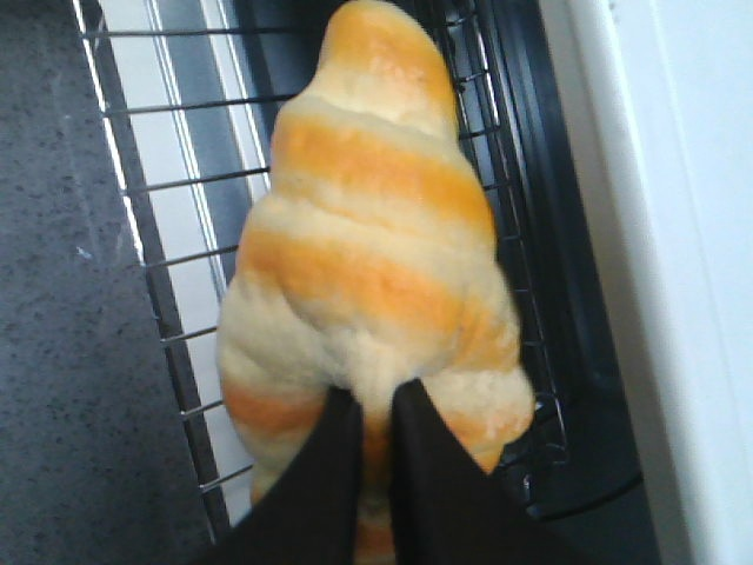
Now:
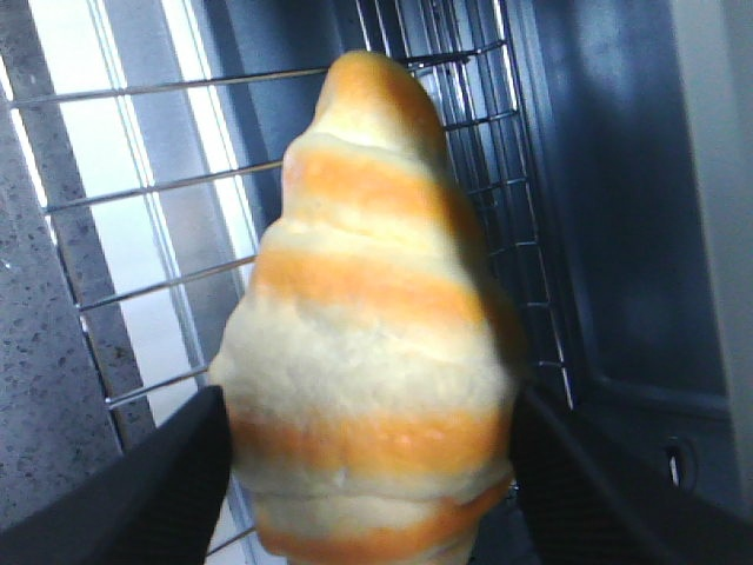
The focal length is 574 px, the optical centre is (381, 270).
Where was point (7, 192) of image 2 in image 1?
[84, 193]
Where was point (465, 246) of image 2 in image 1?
moved
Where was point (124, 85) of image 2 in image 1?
[180, 106]
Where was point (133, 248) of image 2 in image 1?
[183, 236]
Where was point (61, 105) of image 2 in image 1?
[131, 118]
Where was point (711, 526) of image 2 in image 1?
on the gripper
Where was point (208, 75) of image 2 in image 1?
[247, 99]
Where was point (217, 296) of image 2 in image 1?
hidden
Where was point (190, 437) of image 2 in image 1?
on the gripper
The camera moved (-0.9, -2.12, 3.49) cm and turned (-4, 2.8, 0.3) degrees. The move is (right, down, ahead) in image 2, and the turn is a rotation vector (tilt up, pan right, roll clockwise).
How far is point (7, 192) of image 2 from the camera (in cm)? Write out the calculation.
Match in image 1: (84, 193)
Lens distortion: small
Corrected for the turn = (84, 193) rotated by (4, -2.8, -0.3) degrees = (43, 151)
Parallax in y = 151 - 192 = -41 px
Pixels from centre = 151 - 270 = -119 px
Depth = (focal length * move down - pixels from centre * move ahead) / parallax = (574 * (-2.12) - (-119) * 3.49) / (-41) = (-1216.88 - (-415.31)) / (-41) = -801.57 / (-41) = 19.6 cm
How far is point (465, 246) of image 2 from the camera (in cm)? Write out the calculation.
Match in image 1: it moved, so can't triangulate
Depth by eye: about 12.1 cm
